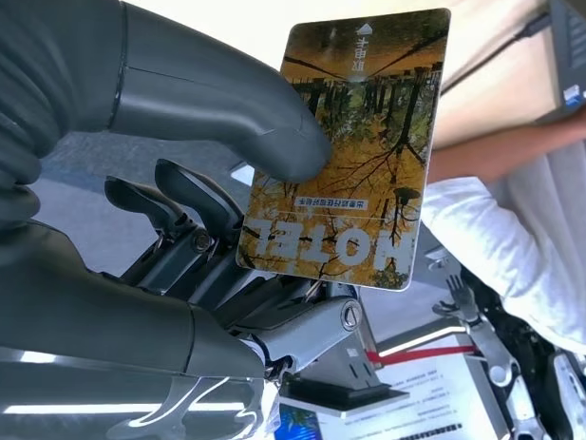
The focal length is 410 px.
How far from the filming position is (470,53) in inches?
16.21

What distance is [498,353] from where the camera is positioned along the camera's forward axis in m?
1.627

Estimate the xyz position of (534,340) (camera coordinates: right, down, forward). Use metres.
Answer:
(1.071, 0.536, 1.729)

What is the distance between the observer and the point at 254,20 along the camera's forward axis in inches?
13.12

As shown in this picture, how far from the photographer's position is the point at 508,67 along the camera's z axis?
43.4cm

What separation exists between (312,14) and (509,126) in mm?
348

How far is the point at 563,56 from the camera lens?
42.7 centimetres

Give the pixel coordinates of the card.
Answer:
[349,148]

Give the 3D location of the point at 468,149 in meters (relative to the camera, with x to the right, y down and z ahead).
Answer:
(0.242, -0.097, 0.548)

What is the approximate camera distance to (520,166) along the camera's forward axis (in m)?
0.564

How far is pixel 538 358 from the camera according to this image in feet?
5.567

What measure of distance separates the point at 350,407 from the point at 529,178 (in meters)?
0.848

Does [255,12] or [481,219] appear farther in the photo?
[481,219]

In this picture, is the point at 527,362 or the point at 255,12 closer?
the point at 255,12

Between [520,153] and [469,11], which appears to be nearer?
[469,11]

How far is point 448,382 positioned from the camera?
17.285 ft

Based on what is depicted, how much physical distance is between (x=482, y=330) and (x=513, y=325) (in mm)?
174

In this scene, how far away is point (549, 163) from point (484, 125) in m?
0.133
